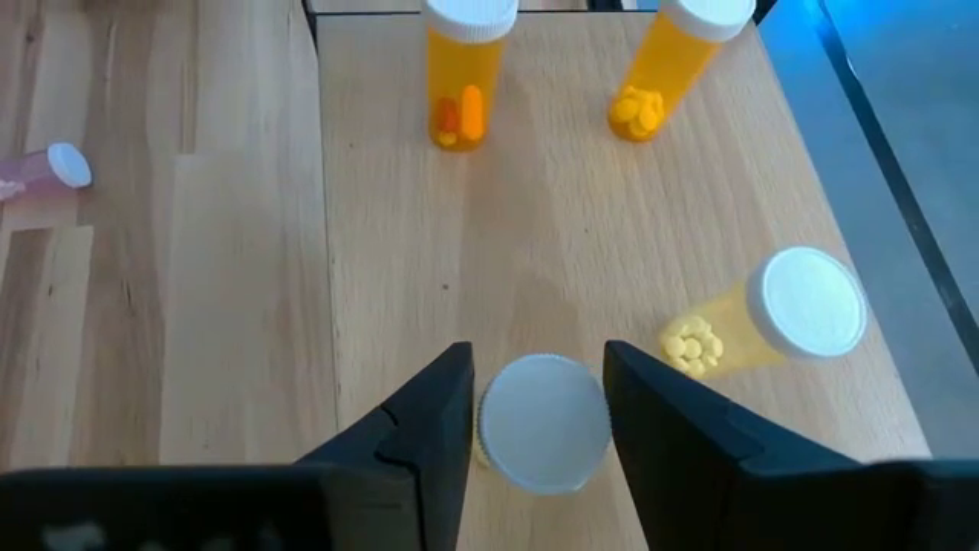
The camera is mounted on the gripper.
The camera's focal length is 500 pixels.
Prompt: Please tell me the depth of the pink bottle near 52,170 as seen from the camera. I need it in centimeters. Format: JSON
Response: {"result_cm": 29}

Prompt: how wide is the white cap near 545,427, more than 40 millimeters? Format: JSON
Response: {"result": false}

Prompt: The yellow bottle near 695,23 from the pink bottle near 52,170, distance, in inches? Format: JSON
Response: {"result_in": 14}

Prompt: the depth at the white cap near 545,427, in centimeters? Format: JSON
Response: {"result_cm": 9}

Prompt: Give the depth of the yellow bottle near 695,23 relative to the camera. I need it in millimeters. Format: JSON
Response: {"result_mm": 145}

